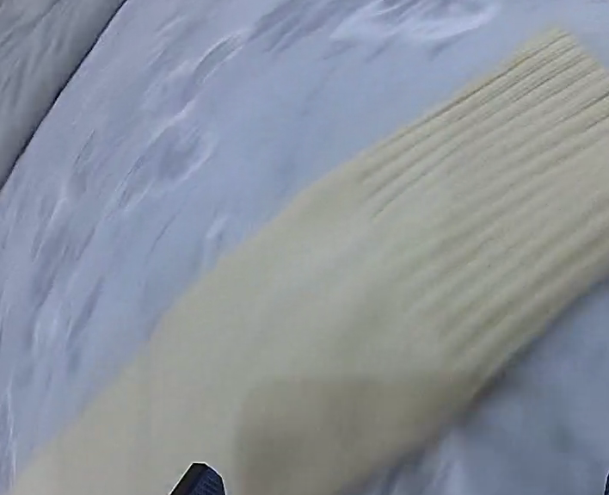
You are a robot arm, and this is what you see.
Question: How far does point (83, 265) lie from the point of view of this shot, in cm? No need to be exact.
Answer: 35 centimeters

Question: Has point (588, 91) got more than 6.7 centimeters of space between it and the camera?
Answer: yep

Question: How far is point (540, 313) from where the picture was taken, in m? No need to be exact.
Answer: 0.13 meters

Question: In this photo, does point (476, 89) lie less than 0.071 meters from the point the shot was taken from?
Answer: nope

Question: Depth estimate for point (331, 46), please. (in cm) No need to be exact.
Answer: 25 centimeters

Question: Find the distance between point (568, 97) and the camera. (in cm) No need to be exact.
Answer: 15 centimeters

